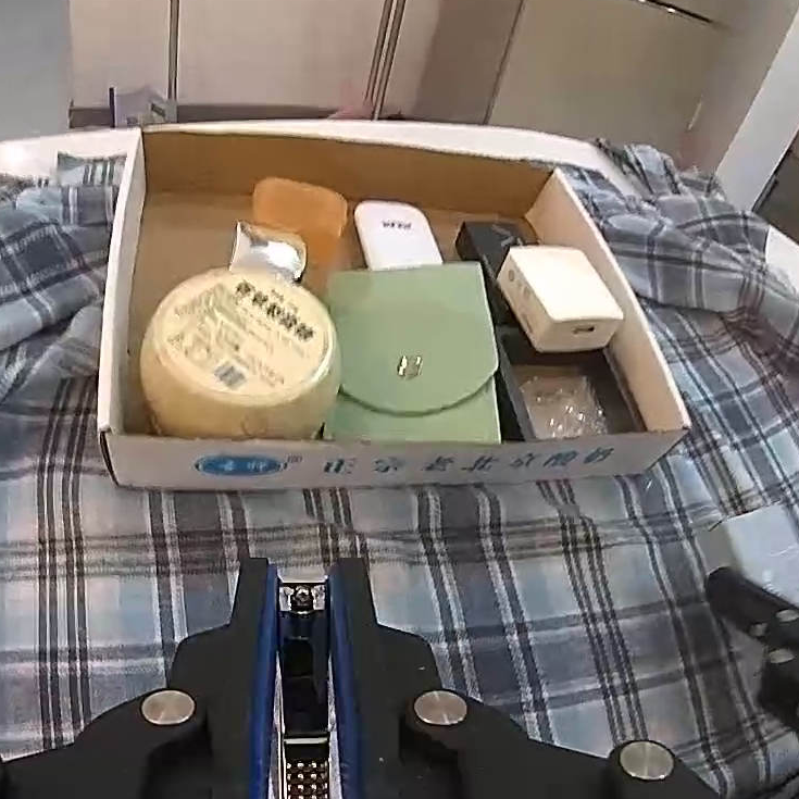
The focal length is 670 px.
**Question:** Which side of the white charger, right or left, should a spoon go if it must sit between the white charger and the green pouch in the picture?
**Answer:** left

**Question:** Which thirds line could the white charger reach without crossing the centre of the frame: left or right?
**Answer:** right

